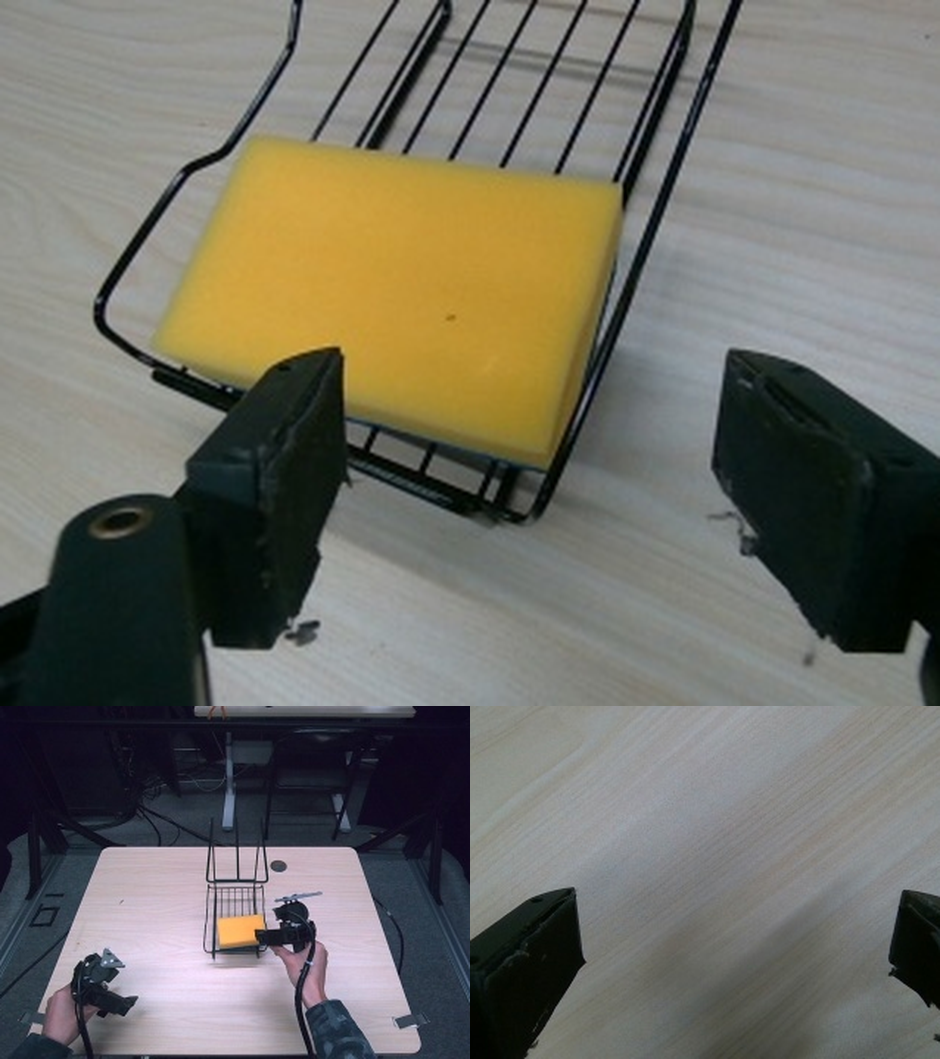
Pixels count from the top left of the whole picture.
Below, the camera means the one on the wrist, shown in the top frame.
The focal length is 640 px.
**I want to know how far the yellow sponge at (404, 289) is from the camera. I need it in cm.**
about 16.2 cm

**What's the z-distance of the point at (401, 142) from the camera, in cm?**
about 26.4 cm

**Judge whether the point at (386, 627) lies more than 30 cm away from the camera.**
nope

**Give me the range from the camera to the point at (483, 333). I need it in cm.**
about 15.3 cm

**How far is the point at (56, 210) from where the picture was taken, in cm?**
about 29.5 cm

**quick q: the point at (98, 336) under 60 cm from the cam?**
yep

